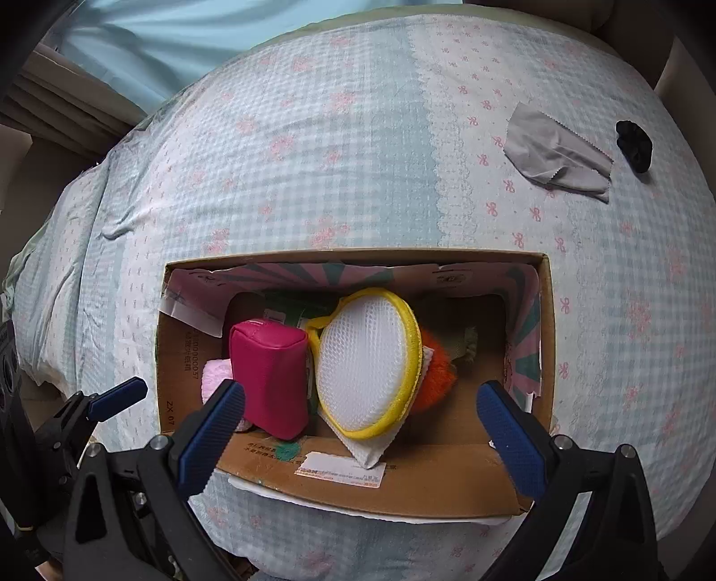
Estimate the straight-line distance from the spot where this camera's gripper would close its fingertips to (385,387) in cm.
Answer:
4.2

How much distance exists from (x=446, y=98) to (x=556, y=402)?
367mm

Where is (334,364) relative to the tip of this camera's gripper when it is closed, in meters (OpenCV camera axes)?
(-0.019, 0.008, 0.075)

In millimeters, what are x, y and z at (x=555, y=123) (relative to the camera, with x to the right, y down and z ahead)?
(245, -228, 218)

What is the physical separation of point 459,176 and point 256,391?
282mm

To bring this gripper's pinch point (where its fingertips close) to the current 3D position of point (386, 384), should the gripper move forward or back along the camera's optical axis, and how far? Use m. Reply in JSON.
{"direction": "forward", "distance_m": 0.037}

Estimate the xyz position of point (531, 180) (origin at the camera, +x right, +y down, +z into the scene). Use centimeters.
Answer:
(18.4, -13.4, 22.8)

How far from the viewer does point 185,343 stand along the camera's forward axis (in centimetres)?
23.9

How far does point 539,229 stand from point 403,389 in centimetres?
20.7

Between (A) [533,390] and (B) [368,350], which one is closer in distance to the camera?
(A) [533,390]

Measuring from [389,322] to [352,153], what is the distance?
0.22 meters

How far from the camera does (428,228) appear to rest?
0.841 ft

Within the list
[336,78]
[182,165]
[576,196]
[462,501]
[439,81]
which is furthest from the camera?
[182,165]

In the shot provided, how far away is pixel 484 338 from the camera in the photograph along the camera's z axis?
0.22 metres

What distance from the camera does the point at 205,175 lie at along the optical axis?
35.9 cm

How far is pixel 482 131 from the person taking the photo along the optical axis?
9.70 inches

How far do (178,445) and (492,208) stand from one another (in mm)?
294

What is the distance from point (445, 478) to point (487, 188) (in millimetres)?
267

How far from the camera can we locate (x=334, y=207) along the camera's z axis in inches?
11.26

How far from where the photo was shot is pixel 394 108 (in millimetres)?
278

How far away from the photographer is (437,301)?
0.729 ft

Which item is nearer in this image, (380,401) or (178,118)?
(380,401)

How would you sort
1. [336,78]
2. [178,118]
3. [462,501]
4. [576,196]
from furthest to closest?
[178,118] > [336,78] > [576,196] > [462,501]

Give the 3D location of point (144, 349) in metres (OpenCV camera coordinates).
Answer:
(-0.363, 0.074, 0.357)

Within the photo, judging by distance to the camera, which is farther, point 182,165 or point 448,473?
point 182,165

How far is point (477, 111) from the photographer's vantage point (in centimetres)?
24.9

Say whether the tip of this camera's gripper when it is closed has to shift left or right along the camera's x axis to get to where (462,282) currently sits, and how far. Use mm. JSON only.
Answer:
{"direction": "right", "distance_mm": 73}
